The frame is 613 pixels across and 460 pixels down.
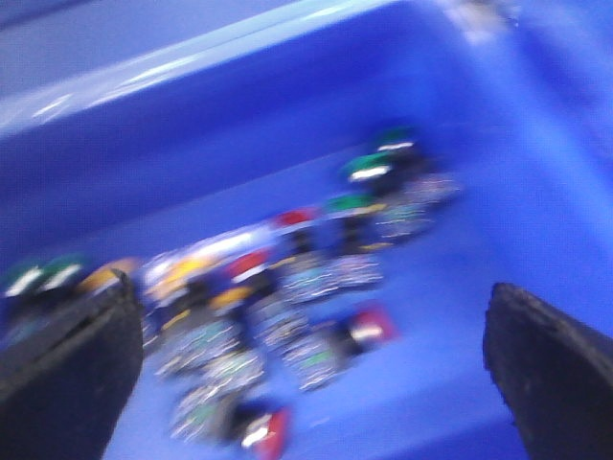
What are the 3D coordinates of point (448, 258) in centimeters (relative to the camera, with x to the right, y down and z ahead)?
(11.9, 4.2, 39.7)

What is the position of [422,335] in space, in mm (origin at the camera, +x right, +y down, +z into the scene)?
(92, 101, 375)

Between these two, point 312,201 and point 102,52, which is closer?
point 312,201

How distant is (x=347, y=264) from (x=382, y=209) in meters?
0.056

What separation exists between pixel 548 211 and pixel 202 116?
0.237 m

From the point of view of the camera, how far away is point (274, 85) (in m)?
0.337

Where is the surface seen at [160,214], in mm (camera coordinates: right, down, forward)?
(-135, 5, 432)

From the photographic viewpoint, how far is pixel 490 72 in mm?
283

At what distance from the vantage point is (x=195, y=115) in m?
0.335

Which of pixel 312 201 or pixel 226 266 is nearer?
pixel 226 266

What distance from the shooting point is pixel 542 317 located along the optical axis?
8.4 cm

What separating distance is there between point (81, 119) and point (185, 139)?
7.3cm

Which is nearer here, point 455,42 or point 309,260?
point 455,42

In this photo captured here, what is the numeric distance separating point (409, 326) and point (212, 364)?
0.157m

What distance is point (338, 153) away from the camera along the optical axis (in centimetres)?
44.5

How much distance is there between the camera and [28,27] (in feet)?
1.864

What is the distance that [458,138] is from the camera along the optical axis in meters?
0.362

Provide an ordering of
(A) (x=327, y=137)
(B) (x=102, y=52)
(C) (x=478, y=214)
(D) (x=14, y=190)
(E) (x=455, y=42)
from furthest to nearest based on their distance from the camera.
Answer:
(B) (x=102, y=52) > (A) (x=327, y=137) > (C) (x=478, y=214) > (D) (x=14, y=190) > (E) (x=455, y=42)

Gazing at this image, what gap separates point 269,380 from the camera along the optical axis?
0.373 m

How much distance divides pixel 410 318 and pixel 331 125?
0.174 metres

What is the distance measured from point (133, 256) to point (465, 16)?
1.074 ft

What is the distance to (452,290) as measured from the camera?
38.6 cm

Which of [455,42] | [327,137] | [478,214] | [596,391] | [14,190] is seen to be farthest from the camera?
[327,137]
